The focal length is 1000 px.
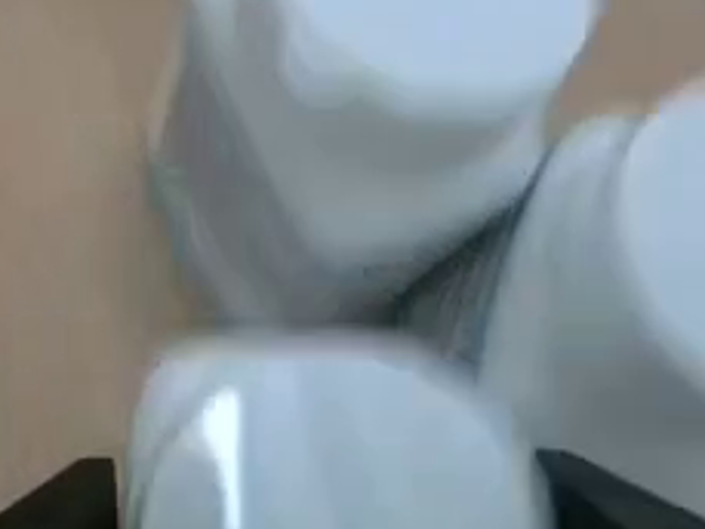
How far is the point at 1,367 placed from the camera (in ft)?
0.57

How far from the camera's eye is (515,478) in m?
0.10

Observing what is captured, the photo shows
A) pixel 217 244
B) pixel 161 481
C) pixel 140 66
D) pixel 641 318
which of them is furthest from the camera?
pixel 140 66

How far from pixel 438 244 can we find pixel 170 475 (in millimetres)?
64

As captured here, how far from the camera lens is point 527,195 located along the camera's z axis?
140mm

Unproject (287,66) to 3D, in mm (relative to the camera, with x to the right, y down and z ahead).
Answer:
(-8, -23, 119)

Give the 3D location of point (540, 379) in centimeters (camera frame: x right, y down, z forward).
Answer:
(2.4, 1.5, 13.5)

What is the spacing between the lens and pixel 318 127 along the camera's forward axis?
0.403ft

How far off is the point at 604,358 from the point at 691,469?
0.02 m

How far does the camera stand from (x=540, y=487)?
0.10 m

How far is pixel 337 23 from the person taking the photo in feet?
0.38

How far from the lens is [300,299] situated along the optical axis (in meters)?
0.16

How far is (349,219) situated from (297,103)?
0.02m

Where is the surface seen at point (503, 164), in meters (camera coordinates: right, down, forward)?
(0.019, -0.013, 0.132)

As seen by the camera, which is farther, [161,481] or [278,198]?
[278,198]

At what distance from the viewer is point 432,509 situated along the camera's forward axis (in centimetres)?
9.1

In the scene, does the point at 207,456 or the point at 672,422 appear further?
the point at 672,422

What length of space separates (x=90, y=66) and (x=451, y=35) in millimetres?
104

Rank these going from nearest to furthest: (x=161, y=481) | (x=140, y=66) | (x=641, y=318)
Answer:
(x=161, y=481)
(x=641, y=318)
(x=140, y=66)

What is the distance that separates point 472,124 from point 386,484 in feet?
0.16

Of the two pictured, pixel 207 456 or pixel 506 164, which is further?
pixel 506 164

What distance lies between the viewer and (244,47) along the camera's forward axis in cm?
12.6
